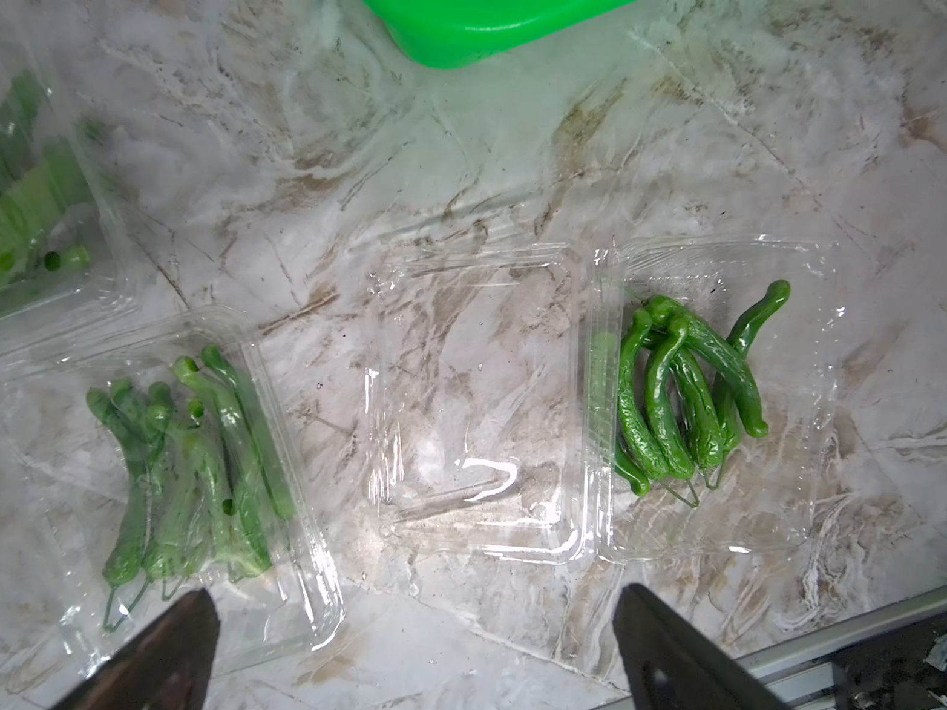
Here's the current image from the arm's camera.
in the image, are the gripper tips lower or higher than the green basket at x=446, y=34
Lower.
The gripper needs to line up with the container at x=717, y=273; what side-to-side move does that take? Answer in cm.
right by 19.8
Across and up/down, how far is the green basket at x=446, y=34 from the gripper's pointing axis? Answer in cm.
right by 1.1 and up by 12.6
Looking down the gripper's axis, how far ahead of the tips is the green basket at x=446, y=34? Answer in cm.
12.9
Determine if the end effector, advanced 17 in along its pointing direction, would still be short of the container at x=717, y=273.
Nope.
